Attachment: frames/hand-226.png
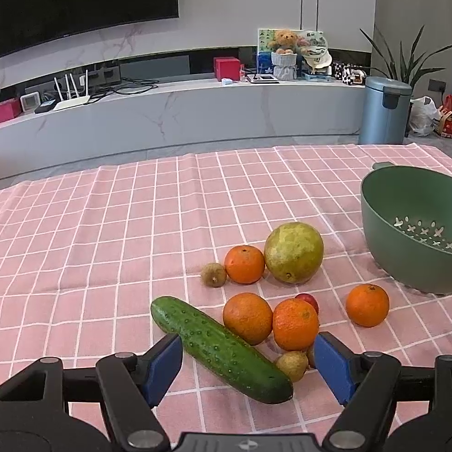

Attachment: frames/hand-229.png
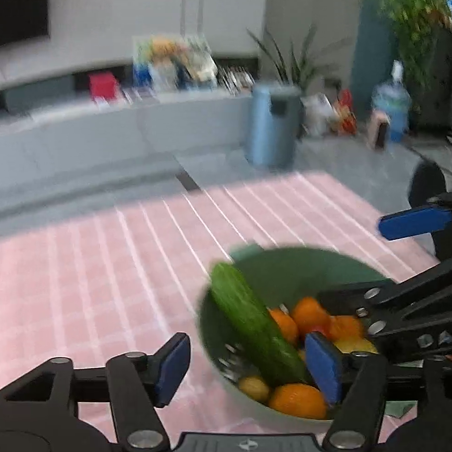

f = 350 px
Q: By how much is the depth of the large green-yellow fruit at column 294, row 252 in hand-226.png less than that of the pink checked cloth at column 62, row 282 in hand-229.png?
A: 5.9 cm
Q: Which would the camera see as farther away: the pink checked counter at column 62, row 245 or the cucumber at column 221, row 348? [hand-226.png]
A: the pink checked counter
